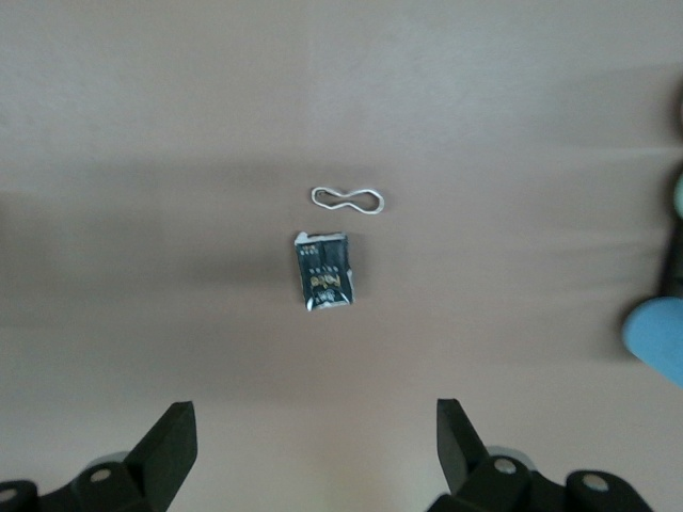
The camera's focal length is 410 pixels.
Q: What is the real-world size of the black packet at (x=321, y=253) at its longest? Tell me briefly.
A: Approximately 7.6 cm.
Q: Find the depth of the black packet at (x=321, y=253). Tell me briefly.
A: About 41.3 cm.
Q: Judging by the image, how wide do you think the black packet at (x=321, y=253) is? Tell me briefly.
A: Around 4.8 cm across.
